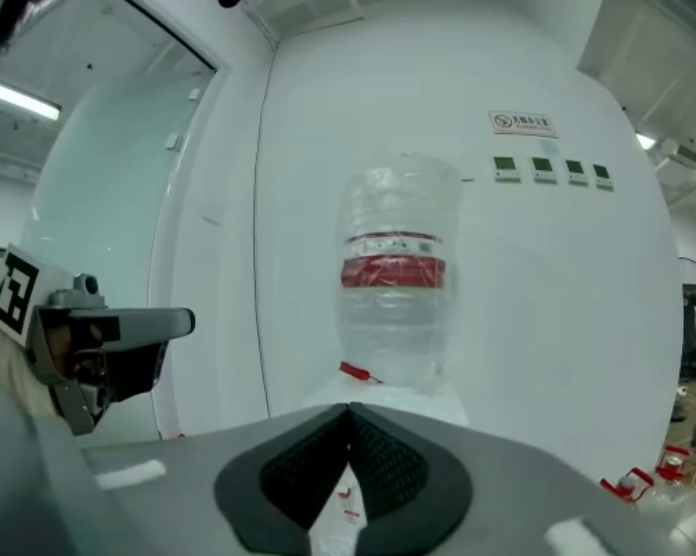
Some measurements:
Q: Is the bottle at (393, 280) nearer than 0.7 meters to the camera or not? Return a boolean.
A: true
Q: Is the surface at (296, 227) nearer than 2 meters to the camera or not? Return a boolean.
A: true
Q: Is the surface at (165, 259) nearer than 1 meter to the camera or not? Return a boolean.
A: true
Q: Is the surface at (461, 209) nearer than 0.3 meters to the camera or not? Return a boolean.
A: false
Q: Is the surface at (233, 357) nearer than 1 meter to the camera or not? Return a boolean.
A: true
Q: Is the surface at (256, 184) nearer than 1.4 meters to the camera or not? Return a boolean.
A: true
